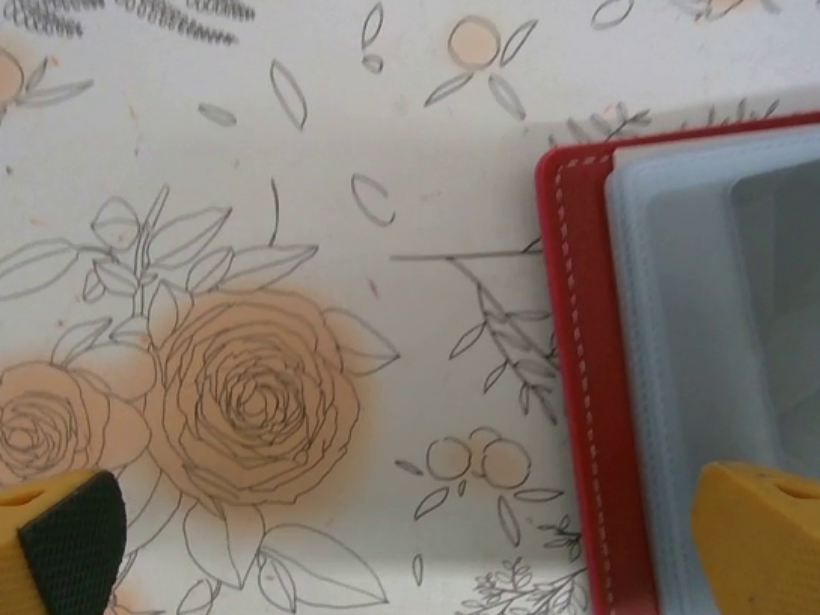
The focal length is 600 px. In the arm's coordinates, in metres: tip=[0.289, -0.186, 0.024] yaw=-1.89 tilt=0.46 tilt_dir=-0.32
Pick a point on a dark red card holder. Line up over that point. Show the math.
Dark red card holder: pixel (572, 174)
Going straight down, the gripper lands at: (405, 464)
Gap right in the image ≈ 0.031 m
Gap up in the image ≈ 0.053 m
Image right, in the arm's axes = (cos(yaw), sin(yaw)) = (cos(-1.89), sin(-1.89)) = (-0.314, -0.949)
Image up, in the arm's axes = (-sin(yaw), cos(yaw)) = (0.949, -0.314)
Move = gap right · image right + gap up · image up = 0.031 · (-0.314, -0.949) + 0.053 · (0.949, -0.314) = (0.041, -0.046) m
Target = tip + move = (0.289, -0.186) + (0.041, -0.046) = (0.330, -0.232) m
Length of the move = √(0.041² + (-0.046)²) = 0.062 m
Lined up to begin with (within 0.02 m)? 0.062 ≥ 0.02, so no
